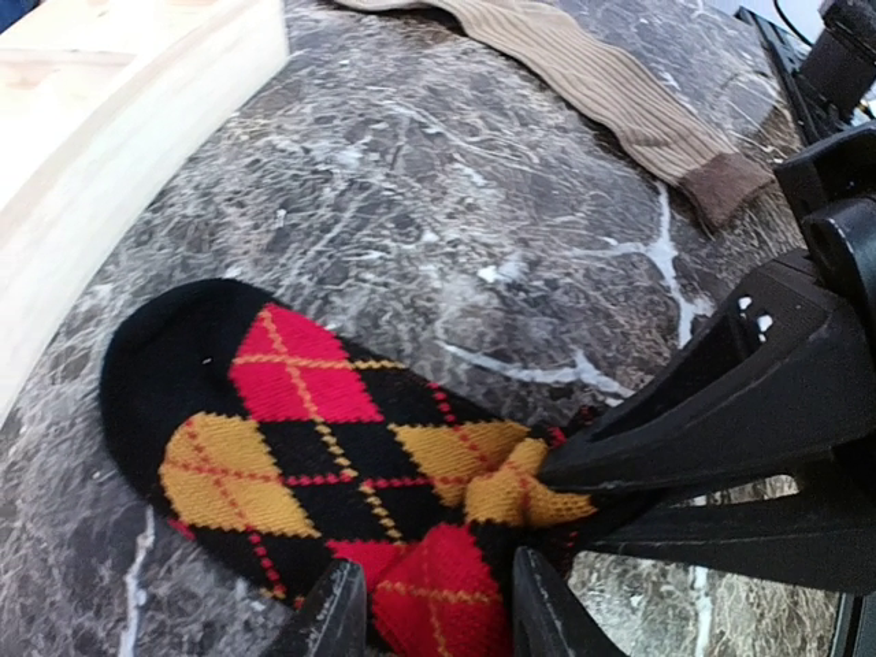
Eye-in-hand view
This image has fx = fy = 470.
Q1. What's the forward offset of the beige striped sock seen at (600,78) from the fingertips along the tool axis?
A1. 198mm

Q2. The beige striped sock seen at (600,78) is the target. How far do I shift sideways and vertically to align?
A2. right by 93mm, then up by 124mm

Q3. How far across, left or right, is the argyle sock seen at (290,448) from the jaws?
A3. left by 39mm

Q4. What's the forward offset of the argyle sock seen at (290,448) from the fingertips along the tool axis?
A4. 35mm

